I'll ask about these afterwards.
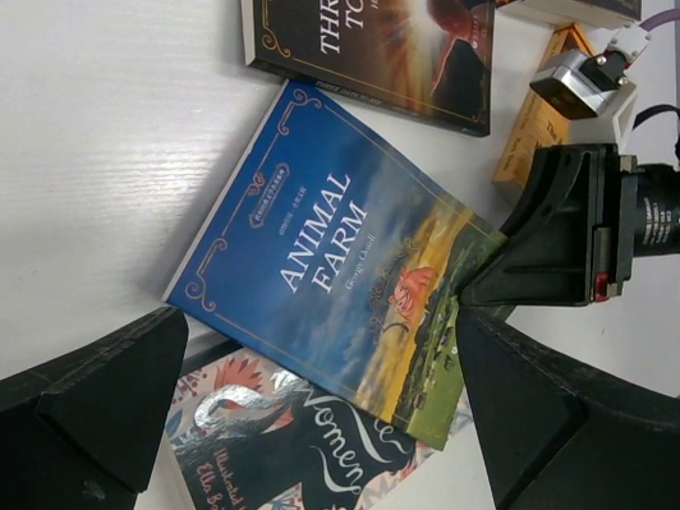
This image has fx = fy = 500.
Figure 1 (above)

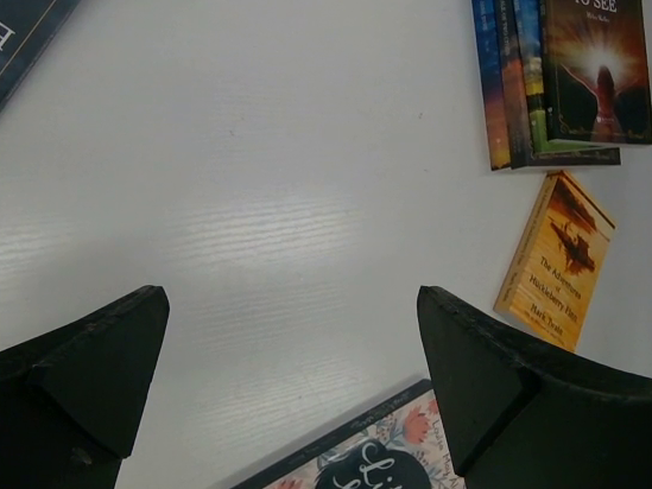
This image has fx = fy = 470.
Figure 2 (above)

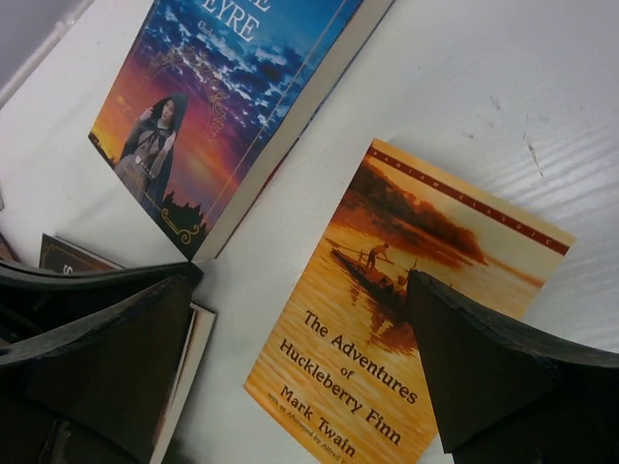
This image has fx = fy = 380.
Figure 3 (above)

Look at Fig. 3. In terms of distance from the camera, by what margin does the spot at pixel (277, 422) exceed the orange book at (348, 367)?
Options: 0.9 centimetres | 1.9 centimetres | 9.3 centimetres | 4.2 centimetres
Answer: 4.2 centimetres
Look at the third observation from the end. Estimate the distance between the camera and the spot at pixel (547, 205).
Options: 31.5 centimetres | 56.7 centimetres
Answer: 31.5 centimetres
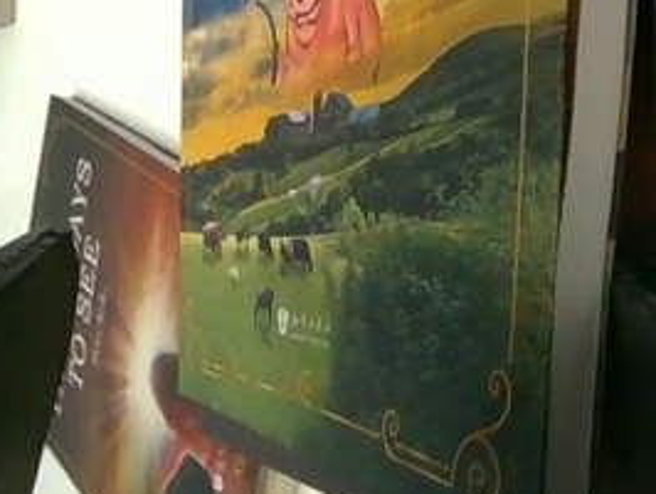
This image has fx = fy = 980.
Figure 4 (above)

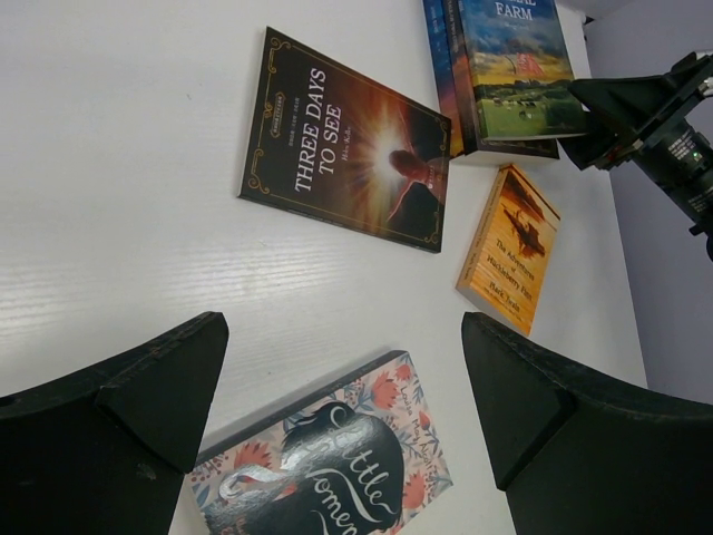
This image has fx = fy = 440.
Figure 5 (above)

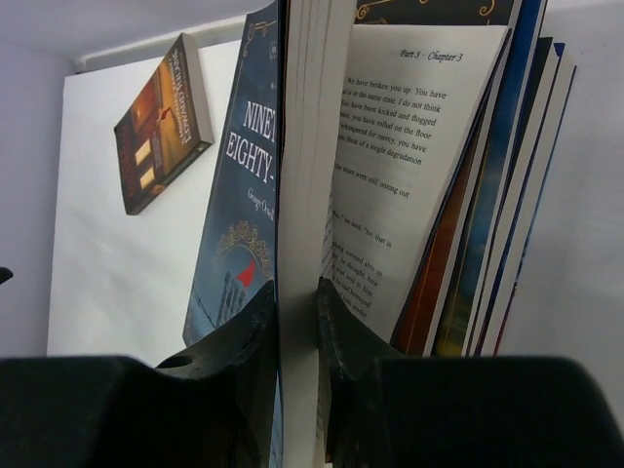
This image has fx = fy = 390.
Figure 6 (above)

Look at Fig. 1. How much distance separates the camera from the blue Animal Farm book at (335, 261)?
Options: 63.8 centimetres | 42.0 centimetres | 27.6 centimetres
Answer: 27.6 centimetres
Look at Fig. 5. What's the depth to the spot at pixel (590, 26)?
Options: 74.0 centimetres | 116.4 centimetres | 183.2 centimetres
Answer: 74.0 centimetres
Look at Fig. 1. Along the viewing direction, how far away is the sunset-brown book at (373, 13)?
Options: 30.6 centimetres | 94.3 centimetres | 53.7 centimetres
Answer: 30.6 centimetres
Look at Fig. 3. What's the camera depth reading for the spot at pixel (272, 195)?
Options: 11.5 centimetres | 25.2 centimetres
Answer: 25.2 centimetres
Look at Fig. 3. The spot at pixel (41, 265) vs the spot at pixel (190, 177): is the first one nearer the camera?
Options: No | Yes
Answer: No
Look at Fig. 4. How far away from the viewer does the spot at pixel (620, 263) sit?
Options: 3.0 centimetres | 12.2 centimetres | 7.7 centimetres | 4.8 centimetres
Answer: 12.2 centimetres
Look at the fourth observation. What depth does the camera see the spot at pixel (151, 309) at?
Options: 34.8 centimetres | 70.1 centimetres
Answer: 34.8 centimetres
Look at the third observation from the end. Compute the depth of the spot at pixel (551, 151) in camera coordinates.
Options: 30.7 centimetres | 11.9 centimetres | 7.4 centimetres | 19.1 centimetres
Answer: 11.9 centimetres
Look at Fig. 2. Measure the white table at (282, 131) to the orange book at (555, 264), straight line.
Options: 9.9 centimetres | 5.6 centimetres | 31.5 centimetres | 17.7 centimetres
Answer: 31.5 centimetres
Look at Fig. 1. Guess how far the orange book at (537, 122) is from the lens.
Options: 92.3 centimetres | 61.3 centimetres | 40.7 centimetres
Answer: 40.7 centimetres
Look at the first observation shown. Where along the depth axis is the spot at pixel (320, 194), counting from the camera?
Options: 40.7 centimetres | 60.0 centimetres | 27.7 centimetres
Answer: 27.7 centimetres
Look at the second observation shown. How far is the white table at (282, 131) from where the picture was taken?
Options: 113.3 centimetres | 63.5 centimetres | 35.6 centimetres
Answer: 35.6 centimetres
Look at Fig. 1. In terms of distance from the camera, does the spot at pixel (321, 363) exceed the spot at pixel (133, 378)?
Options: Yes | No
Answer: Yes
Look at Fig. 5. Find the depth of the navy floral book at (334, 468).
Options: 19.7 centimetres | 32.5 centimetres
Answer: 32.5 centimetres
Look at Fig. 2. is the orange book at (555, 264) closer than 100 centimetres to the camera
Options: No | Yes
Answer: Yes
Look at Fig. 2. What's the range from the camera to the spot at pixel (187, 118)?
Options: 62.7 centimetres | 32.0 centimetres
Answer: 32.0 centimetres
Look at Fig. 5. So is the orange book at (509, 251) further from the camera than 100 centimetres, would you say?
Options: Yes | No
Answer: No
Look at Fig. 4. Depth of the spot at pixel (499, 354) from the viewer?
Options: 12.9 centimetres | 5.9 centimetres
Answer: 12.9 centimetres
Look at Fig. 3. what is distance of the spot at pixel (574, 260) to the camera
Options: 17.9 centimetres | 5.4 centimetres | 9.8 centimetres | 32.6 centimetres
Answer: 17.9 centimetres
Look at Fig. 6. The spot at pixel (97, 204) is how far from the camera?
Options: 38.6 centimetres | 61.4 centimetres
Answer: 61.4 centimetres
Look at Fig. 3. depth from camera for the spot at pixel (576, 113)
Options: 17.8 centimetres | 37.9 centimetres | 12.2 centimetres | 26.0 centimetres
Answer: 17.8 centimetres
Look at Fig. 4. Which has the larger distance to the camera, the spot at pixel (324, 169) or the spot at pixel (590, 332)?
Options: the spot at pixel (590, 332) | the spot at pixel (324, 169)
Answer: the spot at pixel (324, 169)
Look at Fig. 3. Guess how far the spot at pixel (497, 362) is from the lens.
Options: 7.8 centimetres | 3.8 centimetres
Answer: 7.8 centimetres
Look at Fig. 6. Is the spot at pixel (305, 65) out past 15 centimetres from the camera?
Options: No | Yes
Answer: No
